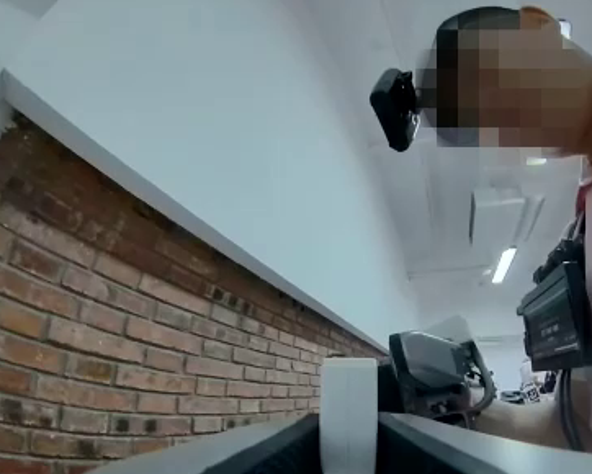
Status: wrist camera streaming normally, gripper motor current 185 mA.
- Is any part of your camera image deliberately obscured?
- Yes, the person's face at the upper right is pixelated.
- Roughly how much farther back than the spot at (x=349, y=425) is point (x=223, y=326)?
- 0.69 metres
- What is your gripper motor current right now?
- My gripper motor current is 185 mA.
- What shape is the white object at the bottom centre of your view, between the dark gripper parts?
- It is a rectangular block shape, taller than it is wide.
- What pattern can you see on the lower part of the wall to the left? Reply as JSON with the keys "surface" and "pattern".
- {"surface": "lower wall", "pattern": "rows of bricks with mortar lines"}
